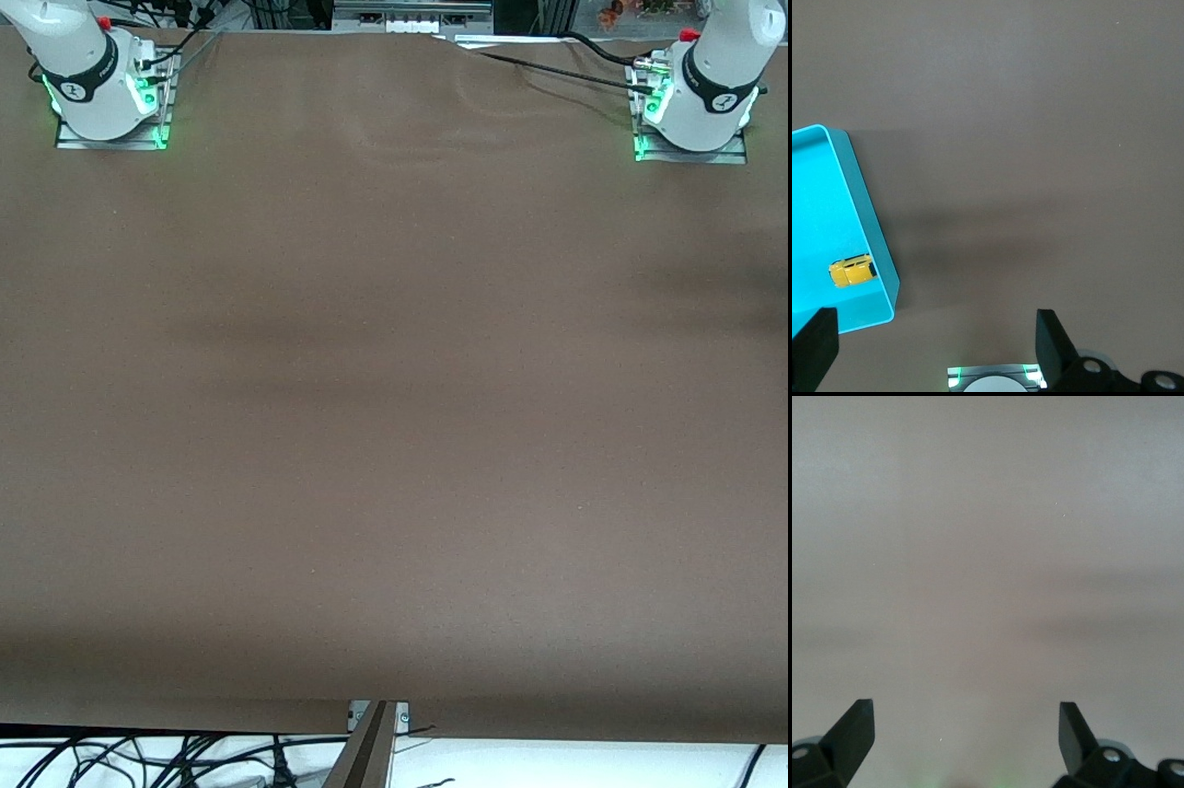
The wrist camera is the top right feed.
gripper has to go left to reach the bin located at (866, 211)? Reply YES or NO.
YES
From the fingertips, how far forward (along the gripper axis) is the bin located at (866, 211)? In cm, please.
38.9 cm
